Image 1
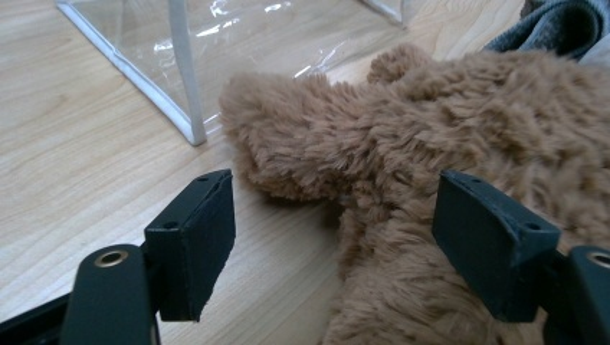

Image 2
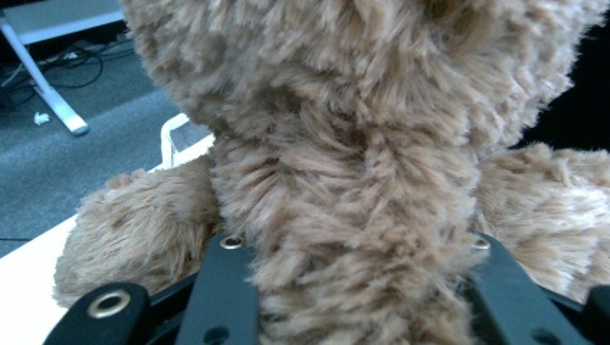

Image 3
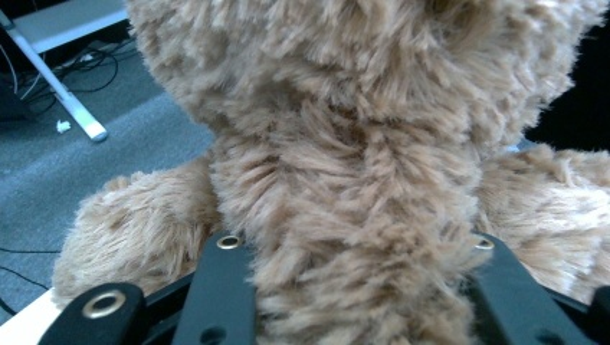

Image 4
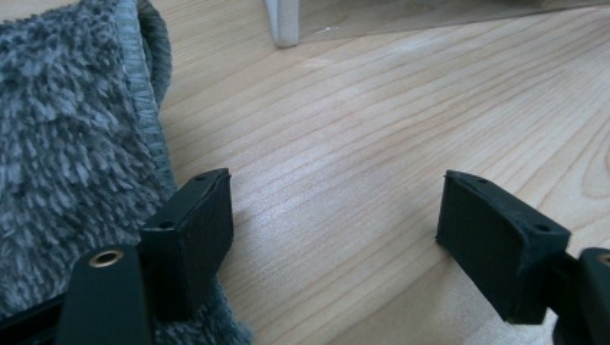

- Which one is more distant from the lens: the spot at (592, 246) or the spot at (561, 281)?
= spot at (592, 246)
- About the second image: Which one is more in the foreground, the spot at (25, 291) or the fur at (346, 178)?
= fur at (346, 178)
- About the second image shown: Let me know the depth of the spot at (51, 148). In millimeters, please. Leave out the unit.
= 1325
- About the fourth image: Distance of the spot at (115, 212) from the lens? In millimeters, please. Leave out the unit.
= 80
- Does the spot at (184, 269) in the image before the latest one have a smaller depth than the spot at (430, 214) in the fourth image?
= yes
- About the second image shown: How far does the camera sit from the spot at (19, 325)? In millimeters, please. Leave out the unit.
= 361
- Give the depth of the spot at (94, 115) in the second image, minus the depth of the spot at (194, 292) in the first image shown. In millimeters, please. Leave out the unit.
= 1402
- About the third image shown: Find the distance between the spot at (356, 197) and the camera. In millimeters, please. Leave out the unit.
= 71
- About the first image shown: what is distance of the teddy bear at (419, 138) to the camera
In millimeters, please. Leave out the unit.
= 119
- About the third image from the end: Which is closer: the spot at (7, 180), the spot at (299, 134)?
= spot at (299, 134)
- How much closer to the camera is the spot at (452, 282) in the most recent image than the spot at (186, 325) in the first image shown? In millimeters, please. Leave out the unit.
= 58
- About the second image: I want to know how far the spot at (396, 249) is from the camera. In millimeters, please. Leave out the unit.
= 66
